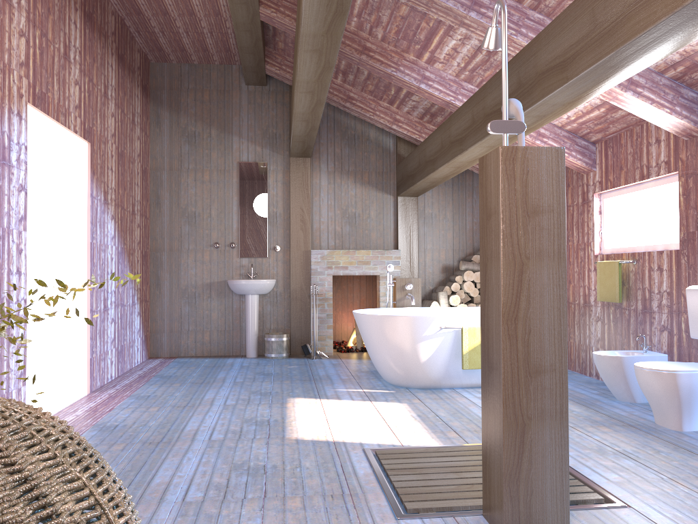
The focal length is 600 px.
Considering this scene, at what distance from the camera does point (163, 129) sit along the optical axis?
24.5ft

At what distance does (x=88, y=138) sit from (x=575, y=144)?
4389mm

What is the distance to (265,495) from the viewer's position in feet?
9.00

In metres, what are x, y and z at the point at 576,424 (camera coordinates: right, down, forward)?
(1.50, 1.07, 3.99)

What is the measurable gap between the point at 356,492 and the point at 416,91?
3.99m

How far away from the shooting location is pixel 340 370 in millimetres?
6302

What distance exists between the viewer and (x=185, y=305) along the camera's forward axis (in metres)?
7.46

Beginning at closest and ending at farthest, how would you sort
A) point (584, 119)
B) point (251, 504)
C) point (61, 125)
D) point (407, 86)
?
1. point (251, 504)
2. point (61, 125)
3. point (584, 119)
4. point (407, 86)

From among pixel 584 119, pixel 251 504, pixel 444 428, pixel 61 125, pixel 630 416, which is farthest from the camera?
pixel 584 119

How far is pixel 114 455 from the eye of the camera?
132 inches

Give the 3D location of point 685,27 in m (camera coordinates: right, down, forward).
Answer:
(1.35, -0.94, 2.42)

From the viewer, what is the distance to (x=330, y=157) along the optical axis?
7.70m

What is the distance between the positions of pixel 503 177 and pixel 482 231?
287 millimetres

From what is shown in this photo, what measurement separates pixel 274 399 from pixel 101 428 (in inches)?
53.1

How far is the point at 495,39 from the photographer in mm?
2701

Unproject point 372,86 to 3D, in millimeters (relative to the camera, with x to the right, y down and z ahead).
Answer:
(262, -1951, 6746)

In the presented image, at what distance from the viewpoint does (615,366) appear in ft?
15.0

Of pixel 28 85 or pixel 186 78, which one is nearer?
pixel 28 85

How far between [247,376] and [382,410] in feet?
6.34

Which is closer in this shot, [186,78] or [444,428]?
[444,428]

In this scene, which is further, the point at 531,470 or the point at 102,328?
the point at 102,328

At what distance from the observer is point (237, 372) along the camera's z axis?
6209 millimetres

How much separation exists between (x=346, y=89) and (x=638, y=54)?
15.2 ft
